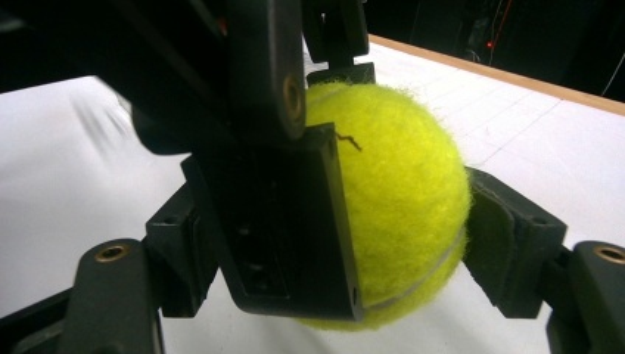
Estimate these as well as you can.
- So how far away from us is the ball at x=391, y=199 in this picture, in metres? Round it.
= 0.05
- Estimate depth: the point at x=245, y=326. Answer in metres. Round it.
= 0.15
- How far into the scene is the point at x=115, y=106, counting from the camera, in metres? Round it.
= 0.31
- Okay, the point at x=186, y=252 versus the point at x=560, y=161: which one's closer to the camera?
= point at x=186, y=252
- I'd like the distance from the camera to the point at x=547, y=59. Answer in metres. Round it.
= 1.39
